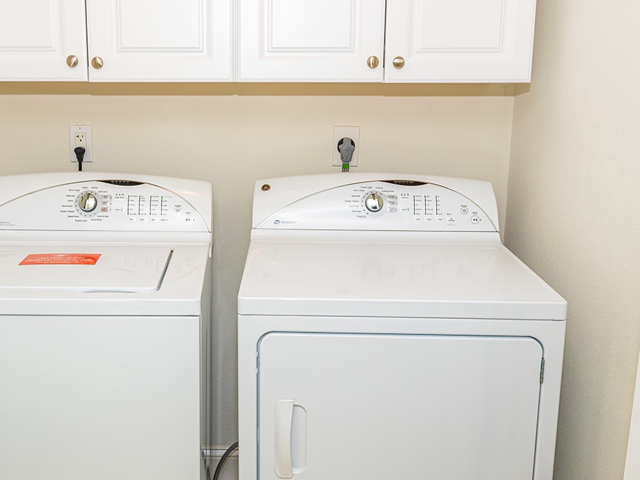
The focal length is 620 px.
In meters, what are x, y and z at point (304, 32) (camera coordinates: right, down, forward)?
(-0.04, -0.55, 1.63)

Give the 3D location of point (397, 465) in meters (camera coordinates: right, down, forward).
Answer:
(0.17, 0.51, 1.47)

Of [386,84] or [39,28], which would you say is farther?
[386,84]

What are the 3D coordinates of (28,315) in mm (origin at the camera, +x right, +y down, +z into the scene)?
(-636, 166, 1306)

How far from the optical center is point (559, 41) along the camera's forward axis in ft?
5.69

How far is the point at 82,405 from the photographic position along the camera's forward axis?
136 centimetres

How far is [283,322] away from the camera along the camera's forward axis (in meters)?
1.38

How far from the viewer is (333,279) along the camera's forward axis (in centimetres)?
149

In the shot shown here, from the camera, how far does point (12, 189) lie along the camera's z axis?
1749 mm

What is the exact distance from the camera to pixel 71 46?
157 cm

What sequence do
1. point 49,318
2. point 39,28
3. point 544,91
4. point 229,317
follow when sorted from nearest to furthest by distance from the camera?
point 49,318 < point 39,28 < point 544,91 < point 229,317

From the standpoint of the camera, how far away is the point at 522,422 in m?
1.47

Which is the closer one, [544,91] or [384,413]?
[384,413]

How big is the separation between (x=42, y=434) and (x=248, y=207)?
3.27 feet

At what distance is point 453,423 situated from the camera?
57.3 inches

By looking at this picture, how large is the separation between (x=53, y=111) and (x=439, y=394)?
58.2 inches

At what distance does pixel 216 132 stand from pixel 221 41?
1.52 ft

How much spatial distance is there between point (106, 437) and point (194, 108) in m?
1.09

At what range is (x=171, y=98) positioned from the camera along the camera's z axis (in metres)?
2.00

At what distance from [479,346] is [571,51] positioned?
0.82m

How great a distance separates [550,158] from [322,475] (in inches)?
41.6

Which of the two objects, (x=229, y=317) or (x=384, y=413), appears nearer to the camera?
(x=384, y=413)

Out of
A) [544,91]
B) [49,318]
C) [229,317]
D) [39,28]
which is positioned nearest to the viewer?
[49,318]
